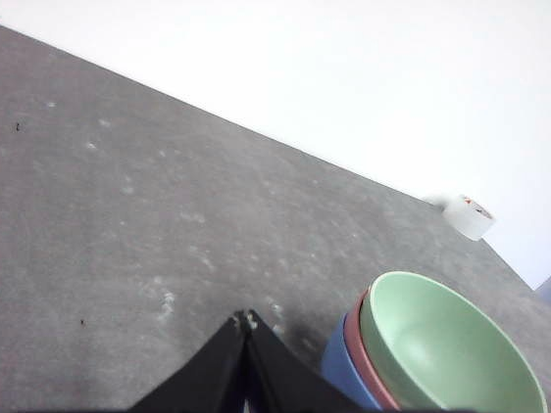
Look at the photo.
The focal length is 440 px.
If this photo were printed across a two-page spread, which page would the green bowl at (438, 352) be on, left or right?
Right.
Which side edge of the image, left or right, would the green bowl at (438, 352) reach first if pushed sideways along the shortest route out?
Right.
